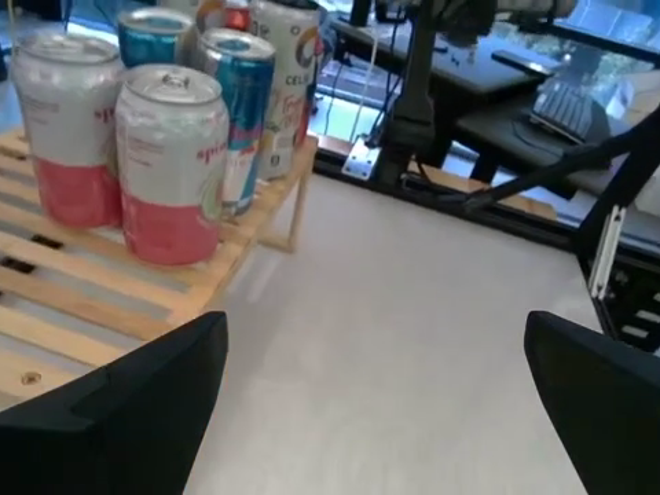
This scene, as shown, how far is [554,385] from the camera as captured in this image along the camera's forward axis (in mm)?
92

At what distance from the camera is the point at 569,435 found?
0.088 metres

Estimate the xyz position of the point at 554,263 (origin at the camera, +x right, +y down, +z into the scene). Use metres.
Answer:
(0.380, 0.027, 0.748)

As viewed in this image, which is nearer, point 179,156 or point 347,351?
point 179,156

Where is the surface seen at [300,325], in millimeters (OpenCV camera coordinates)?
(-35, 91, 524)

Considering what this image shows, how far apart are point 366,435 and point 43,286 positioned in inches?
12.20

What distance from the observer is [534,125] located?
1103mm

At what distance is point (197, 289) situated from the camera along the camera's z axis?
303 millimetres

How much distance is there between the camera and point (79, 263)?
0.968 feet

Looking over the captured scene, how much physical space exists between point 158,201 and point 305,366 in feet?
0.898

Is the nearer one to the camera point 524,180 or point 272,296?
point 272,296

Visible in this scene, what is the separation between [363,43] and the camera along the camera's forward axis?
1141 mm

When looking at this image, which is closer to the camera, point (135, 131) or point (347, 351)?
point (135, 131)

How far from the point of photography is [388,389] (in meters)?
0.478

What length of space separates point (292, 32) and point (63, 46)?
0.160 m

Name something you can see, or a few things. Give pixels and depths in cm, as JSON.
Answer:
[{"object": "shelf", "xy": [54, 261], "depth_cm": 29.1}]

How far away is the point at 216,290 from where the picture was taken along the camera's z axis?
12.22 inches

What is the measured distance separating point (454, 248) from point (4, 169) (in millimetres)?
592
